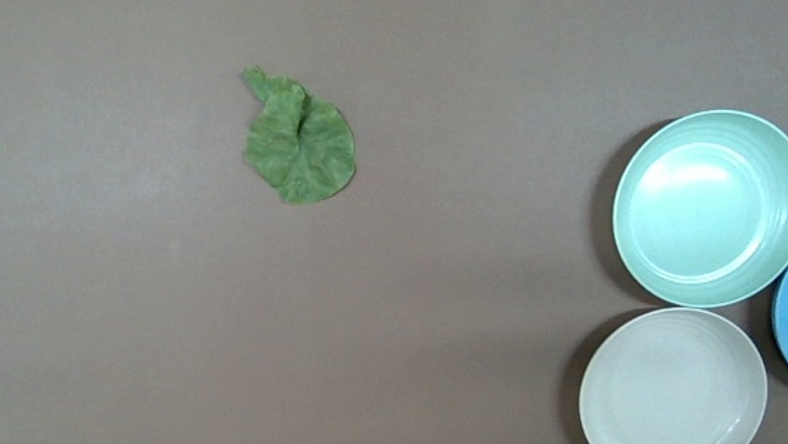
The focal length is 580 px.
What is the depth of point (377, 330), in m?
0.624
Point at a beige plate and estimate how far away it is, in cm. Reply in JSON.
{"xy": [672, 397], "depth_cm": 62.3}
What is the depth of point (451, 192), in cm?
60.2
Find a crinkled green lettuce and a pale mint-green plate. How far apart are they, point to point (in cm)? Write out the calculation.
Crinkled green lettuce: at (299, 146), depth ≈ 58.8 cm
Pale mint-green plate: at (708, 205), depth ≈ 59.2 cm
Difference in the image plane ≈ 42.9 cm
Depth difference = 59.2 - 58.8 = 0.4 cm
Distance = √(difference in the image plane² + depth difference²) = √(42.9² + 0.4²) = 42.9 cm
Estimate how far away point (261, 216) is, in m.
0.608
